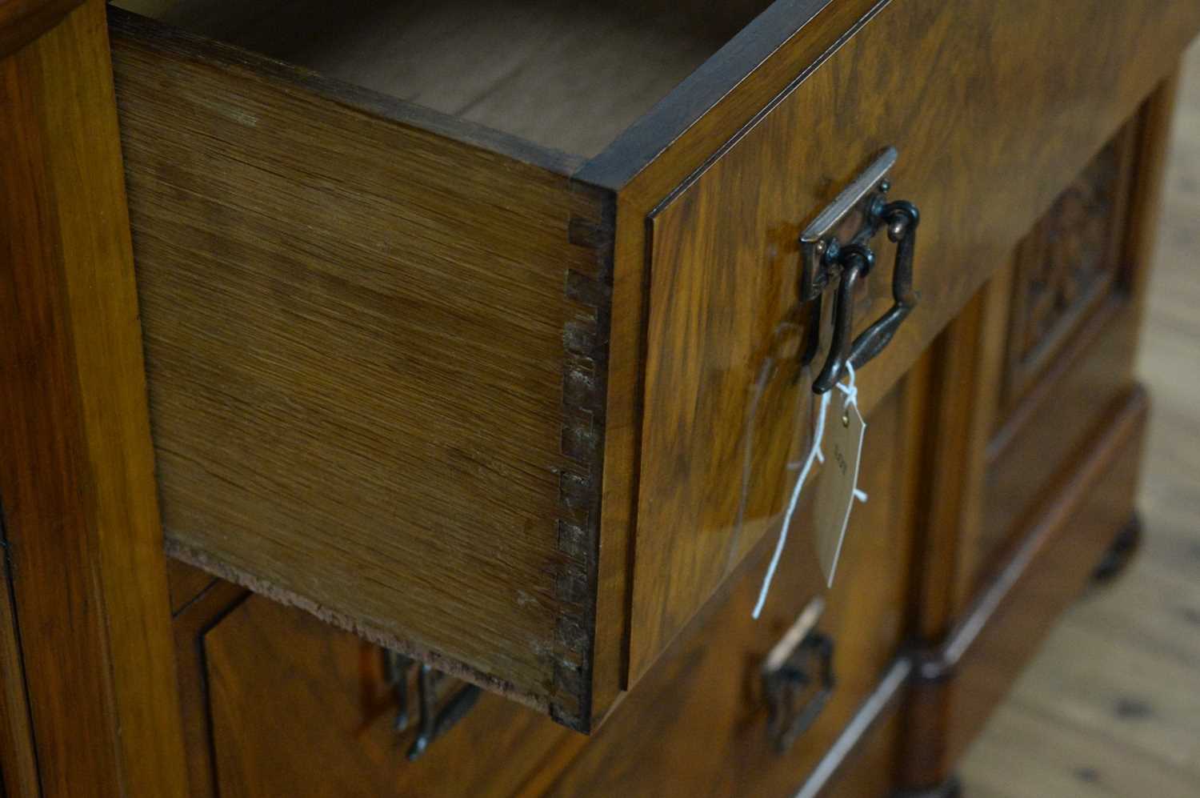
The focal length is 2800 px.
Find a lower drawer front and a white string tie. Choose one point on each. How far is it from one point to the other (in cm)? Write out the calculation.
Lower drawer front: pixel (499, 745), depth: about 84.2 cm
White string tie: pixel (802, 478), depth: about 70.7 cm
Difference in the image plane: about 11.7 cm
Depth difference = 84.2 - 70.7 = 13.5 cm
Straight-line distance = sqrt(difference in the image plane^2 + depth difference^2) = sqrt(11.7^2 + 13.5^2) = 17.9 cm
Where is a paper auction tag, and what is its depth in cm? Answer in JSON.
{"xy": [837, 483], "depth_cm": 71.1}
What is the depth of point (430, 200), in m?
0.61
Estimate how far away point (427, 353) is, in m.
0.63
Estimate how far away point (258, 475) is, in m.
0.68
